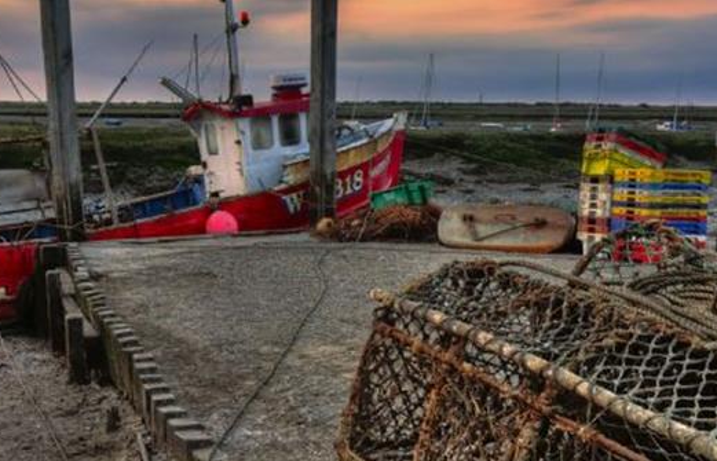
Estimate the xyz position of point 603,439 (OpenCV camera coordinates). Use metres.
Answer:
(0.69, 0.59, 2.71)

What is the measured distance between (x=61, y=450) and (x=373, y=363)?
4.40 metres

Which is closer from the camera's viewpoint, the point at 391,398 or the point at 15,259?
the point at 391,398

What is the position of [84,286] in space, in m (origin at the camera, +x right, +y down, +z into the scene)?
(-3.23, 0.67, 11.27)

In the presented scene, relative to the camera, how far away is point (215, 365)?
8207 mm

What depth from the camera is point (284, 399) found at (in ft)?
23.6

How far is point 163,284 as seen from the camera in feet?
38.6

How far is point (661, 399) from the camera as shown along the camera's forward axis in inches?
111

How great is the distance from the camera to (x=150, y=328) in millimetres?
9519

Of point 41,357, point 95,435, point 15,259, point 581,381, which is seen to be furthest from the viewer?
point 15,259

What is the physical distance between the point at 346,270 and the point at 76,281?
345 cm

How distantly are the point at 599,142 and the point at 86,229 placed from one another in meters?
8.29

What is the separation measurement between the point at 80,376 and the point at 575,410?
7.48m

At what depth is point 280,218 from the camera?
1764 centimetres

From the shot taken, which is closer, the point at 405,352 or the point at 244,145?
the point at 405,352

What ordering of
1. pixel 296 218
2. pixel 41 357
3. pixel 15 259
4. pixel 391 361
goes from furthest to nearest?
pixel 296 218, pixel 15 259, pixel 41 357, pixel 391 361

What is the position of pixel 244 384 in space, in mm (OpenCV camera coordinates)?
(-914, 1233, 7645)

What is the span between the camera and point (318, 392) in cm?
736

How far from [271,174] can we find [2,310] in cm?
610

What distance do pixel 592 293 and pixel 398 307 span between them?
2.42ft

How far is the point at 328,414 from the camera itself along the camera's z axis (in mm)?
6829

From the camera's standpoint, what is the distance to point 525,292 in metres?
3.64

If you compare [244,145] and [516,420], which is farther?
[244,145]
